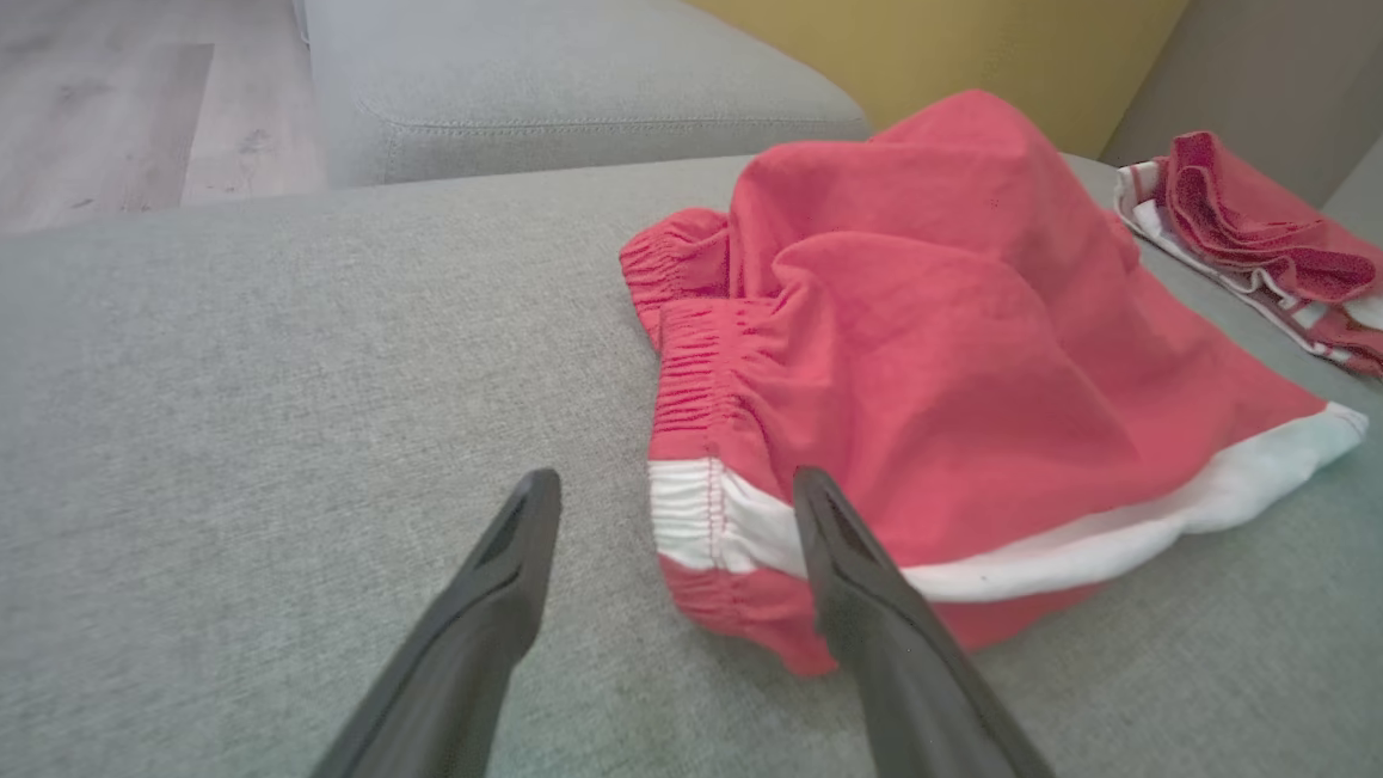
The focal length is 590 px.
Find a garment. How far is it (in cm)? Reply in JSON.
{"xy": [920, 334], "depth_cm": 13.9}
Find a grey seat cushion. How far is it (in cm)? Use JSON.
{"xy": [246, 391], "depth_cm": 16.1}
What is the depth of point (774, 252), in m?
0.171
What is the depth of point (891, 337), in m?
0.142
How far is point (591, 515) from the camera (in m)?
0.145
